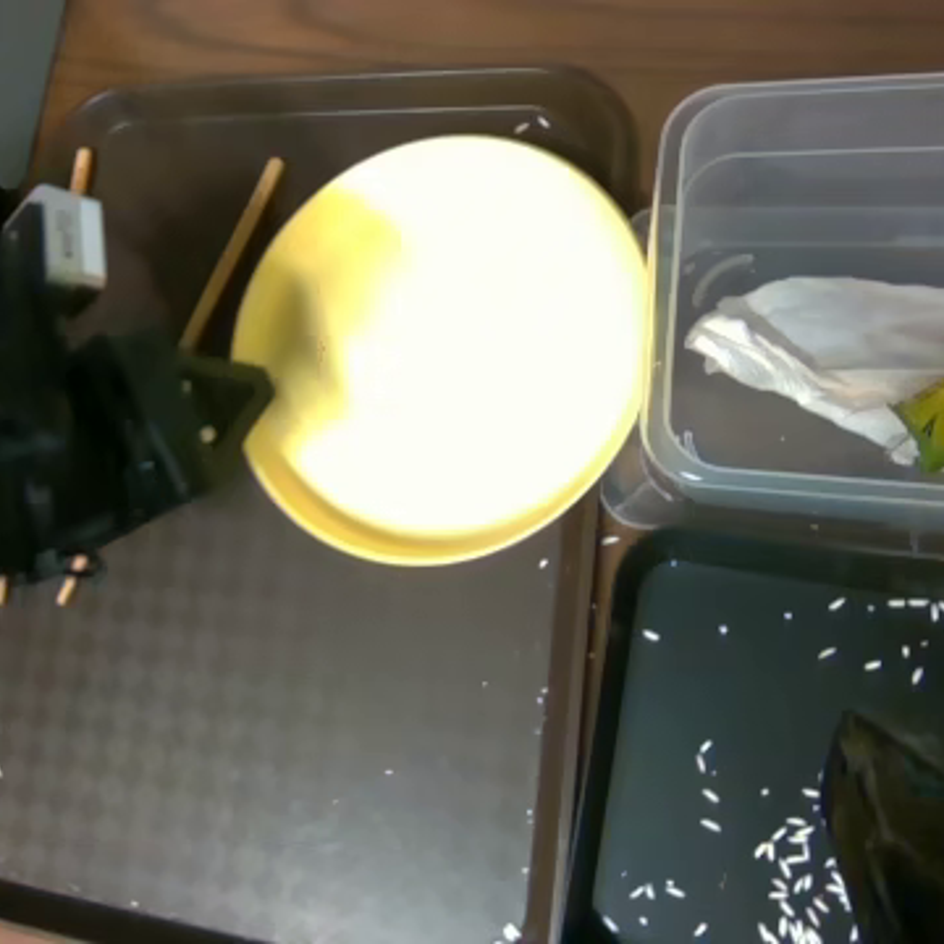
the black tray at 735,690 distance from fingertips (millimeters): 275
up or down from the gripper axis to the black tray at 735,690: down
